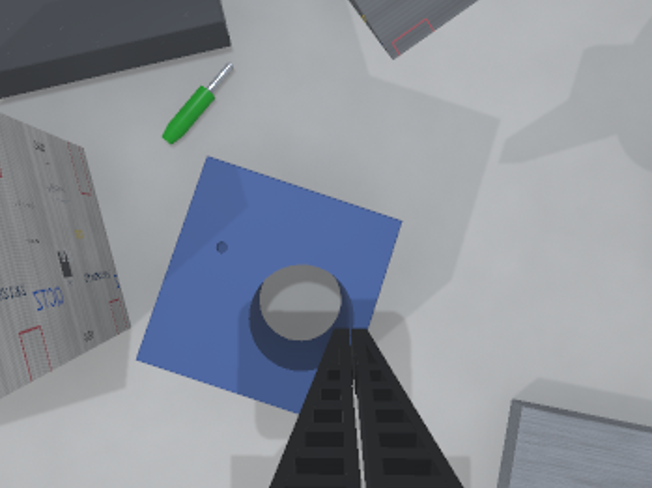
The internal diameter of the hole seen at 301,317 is 1.6 inches.
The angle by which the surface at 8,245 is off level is 90°.
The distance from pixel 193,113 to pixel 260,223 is 3.3 inches.
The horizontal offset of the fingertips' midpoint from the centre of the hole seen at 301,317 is 0.6 inches.
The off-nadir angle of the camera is 3°.
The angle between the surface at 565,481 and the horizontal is 0°.
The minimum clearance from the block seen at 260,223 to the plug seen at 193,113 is 1.1 inches.
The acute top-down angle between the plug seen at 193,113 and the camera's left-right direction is 51°.
